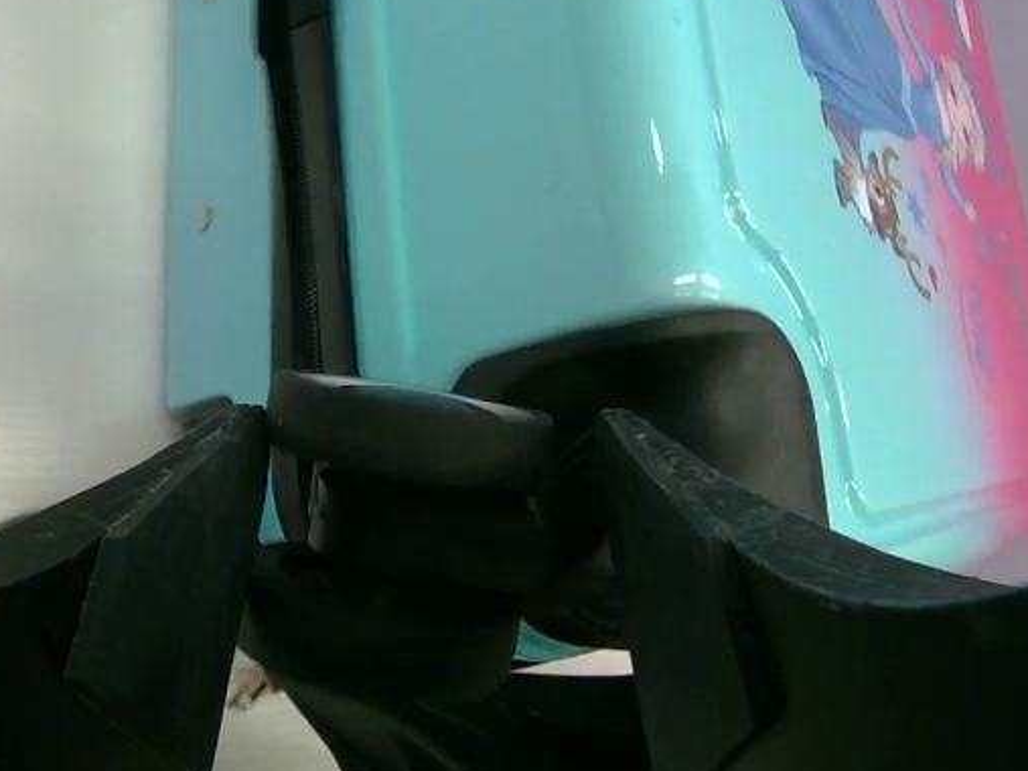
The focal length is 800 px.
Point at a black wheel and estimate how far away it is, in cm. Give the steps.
Pixel: (347, 632)
Endpoints: (361, 692), (391, 578)
Apparent size = √((391 − 361)² + (692 − 578)²) = 118 px
Actual size ≈ 2.1 cm
Depth = focal length × actual size ÷ apparent size = 800 × 2.1 ÷ 118 = 14.2 cm
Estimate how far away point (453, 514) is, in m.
0.14
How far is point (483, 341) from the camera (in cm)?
17.6
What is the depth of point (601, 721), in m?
0.20
